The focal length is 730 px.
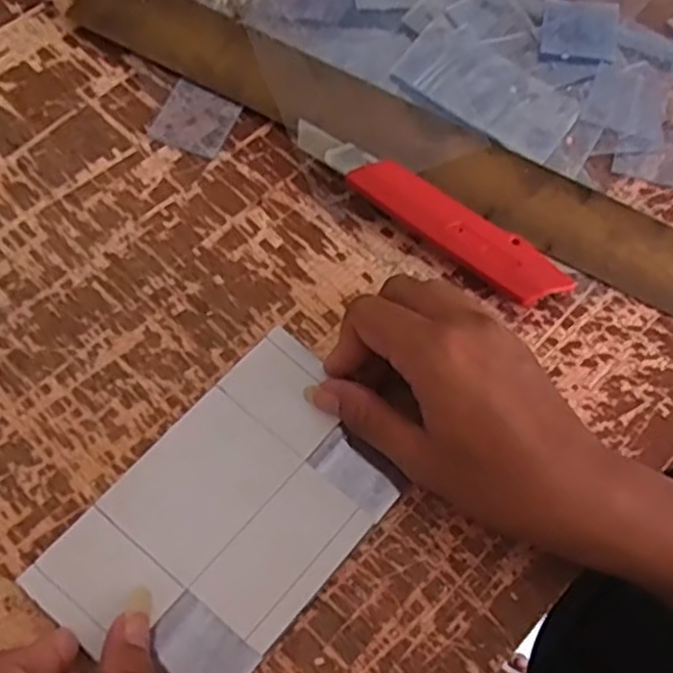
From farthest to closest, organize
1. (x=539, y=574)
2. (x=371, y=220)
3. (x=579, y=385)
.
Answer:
(x=371, y=220), (x=579, y=385), (x=539, y=574)

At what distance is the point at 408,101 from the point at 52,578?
0.322 metres

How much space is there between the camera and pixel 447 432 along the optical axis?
305 mm

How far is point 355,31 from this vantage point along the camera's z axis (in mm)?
473

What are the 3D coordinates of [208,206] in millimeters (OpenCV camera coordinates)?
(-72, -73, 432)

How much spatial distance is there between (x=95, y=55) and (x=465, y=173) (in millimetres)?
246

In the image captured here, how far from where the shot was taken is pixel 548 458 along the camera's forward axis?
29.6 cm

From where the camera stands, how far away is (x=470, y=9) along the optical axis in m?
0.481

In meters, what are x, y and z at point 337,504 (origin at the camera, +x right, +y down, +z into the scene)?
(0.000, 0.080, 0.345)

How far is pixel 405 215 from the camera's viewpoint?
0.403 m

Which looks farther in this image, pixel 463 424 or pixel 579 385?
pixel 579 385

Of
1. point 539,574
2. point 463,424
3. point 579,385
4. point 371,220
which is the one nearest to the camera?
point 463,424

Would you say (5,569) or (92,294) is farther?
(92,294)

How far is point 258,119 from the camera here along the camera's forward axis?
0.457m

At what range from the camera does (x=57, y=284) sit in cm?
41.0

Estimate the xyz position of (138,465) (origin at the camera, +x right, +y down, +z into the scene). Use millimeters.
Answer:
(-94, 62, 353)

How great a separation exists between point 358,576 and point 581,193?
245 millimetres

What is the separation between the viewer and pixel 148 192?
1.436 ft

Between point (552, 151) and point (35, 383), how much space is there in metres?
0.314

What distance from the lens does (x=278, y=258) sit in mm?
415

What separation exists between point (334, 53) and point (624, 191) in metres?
0.193

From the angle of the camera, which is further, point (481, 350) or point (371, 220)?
point (371, 220)

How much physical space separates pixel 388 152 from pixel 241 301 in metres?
0.127
